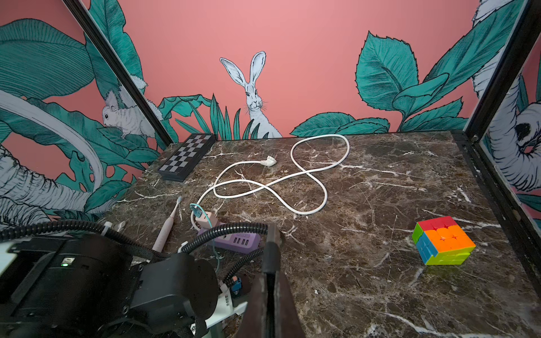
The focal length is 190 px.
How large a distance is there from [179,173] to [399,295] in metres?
0.68

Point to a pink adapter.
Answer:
(204,220)

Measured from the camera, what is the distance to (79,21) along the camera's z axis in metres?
0.65

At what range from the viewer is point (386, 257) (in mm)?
371

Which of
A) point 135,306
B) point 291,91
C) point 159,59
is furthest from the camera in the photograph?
point 159,59

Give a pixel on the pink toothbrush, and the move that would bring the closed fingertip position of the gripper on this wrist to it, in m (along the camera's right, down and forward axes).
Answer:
(167,228), offset (-0.284, 0.092, 0.438)

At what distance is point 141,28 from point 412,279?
0.98 meters

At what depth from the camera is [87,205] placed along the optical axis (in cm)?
68.8

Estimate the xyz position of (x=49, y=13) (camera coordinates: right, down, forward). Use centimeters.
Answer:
(-67.2, -46.1, 58.3)

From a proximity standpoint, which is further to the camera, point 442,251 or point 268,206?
point 268,206

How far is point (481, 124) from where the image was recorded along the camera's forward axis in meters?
0.52

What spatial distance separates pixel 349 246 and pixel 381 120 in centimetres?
42.7

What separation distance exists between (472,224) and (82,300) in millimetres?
599

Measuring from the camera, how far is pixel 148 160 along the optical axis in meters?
0.90

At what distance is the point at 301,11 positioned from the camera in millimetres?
496

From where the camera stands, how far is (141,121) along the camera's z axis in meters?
0.87

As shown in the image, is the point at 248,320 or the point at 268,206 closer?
the point at 248,320

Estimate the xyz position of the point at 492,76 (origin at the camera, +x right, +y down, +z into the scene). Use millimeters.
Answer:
(558, -227, 470)

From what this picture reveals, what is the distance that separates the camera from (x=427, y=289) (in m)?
0.32
